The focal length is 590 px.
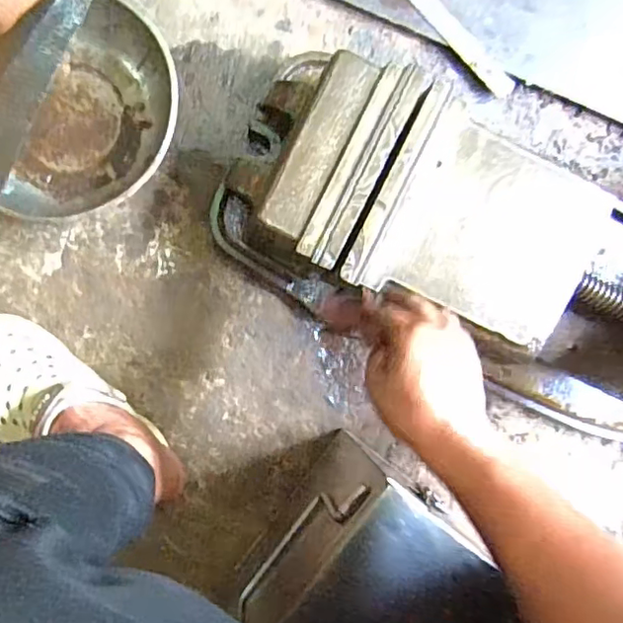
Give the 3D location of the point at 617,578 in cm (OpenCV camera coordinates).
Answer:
(15.0, 13.3, 31.1)

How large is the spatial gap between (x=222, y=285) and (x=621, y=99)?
1.683 ft

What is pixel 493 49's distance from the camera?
0.70 meters

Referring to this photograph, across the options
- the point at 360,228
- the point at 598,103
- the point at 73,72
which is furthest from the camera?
the point at 598,103

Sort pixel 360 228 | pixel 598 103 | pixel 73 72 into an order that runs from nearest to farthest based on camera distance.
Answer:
pixel 360 228, pixel 73 72, pixel 598 103

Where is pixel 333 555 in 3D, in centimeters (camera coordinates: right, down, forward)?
(1.5, 19.0, 46.2)

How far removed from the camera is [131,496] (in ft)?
1.48

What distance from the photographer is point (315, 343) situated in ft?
2.23

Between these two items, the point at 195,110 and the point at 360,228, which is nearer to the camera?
the point at 360,228

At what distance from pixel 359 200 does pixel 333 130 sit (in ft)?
0.23

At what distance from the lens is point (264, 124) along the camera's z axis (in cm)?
63.7

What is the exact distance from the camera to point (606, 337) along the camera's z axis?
640mm

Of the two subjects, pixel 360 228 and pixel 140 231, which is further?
pixel 140 231

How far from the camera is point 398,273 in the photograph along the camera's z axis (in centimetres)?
55.4

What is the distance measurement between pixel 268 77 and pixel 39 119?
0.863 feet

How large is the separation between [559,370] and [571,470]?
14.5 cm

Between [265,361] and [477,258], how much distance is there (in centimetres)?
25.5

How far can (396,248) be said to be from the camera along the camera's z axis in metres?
0.55

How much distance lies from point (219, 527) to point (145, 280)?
0.30 meters

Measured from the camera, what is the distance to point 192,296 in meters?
0.67

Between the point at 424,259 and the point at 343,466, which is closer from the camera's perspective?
the point at 424,259

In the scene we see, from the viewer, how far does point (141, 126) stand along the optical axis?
0.64 metres

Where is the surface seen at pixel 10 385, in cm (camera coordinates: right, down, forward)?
(-31.5, 7.8, 58.4)
